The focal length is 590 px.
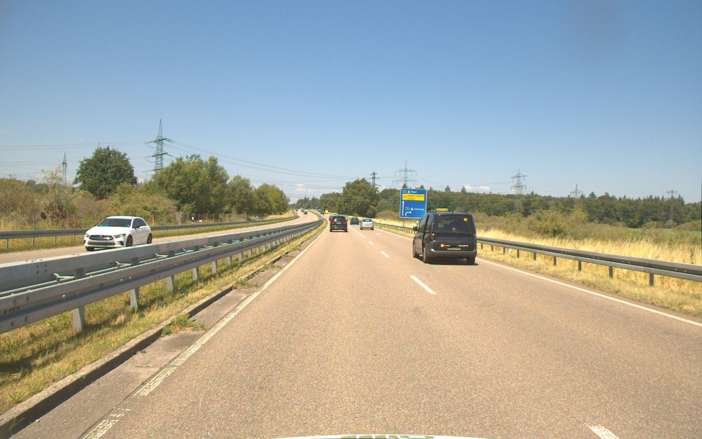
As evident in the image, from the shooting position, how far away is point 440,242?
19.5 metres

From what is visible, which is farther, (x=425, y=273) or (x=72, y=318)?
(x=425, y=273)

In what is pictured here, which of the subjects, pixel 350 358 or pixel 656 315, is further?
pixel 656 315

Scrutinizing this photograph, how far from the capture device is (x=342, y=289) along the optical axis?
1244 centimetres

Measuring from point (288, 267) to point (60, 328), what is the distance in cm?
1042

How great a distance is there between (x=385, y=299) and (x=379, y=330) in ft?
10.1

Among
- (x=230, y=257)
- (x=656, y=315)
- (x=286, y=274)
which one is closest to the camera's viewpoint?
(x=656, y=315)

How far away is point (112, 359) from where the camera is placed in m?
5.94

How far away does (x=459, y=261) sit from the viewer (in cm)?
2080

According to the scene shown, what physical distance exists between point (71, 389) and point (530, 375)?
4.27 meters

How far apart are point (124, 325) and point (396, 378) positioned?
387 cm

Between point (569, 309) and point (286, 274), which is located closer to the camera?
point (569, 309)

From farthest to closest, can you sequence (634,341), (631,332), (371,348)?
(631,332), (634,341), (371,348)

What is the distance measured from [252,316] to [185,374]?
3250 mm

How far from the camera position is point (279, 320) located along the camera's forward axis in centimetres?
874

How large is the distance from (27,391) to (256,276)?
10.2 meters

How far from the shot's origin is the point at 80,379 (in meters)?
5.16

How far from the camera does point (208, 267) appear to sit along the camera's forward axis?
1578 cm

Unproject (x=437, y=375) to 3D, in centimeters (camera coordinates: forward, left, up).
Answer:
(586, -80, -151)

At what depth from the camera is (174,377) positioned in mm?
5693

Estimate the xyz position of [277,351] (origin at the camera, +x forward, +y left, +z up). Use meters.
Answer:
(6.65, 0.89, -1.45)

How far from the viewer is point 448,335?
7.75 metres

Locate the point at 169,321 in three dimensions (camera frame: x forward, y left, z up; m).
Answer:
(7.96, 2.52, -1.35)
